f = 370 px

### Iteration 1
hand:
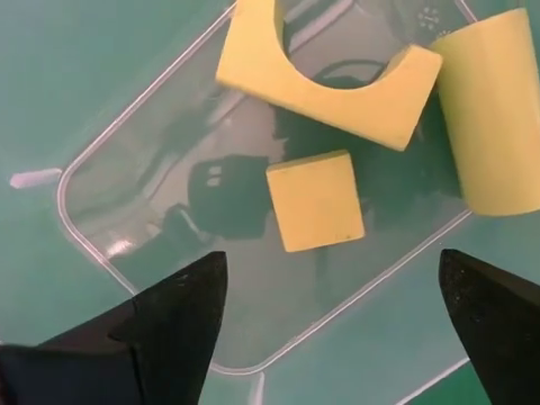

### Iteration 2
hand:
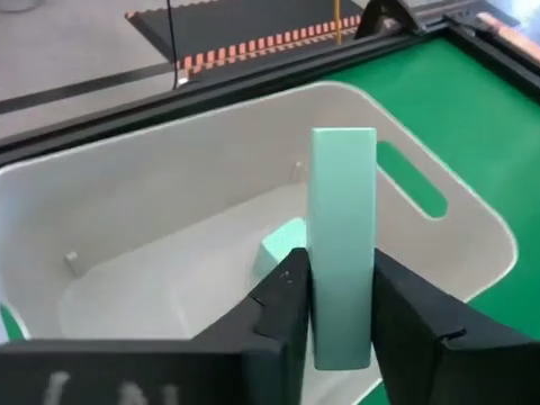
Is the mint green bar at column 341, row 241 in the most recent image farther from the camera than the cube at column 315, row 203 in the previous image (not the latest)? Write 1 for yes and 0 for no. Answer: 0
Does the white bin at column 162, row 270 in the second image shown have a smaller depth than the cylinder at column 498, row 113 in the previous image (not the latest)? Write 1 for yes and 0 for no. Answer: 0
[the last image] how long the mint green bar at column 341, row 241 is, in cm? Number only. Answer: 6
